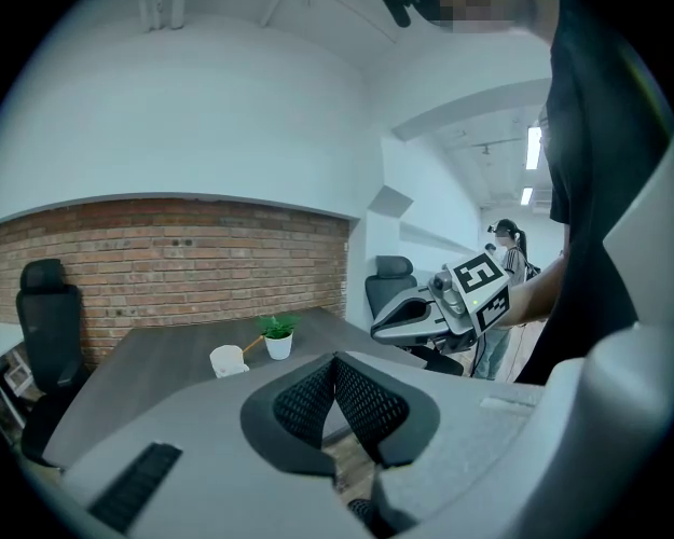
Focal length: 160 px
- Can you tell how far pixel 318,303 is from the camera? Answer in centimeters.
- 115.6 cm
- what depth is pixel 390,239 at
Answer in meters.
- 1.255 m
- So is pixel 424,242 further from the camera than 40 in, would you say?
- yes
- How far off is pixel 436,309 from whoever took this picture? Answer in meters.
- 0.201 m
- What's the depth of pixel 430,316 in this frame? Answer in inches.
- 7.8 in
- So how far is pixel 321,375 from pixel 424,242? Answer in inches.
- 85.8 in
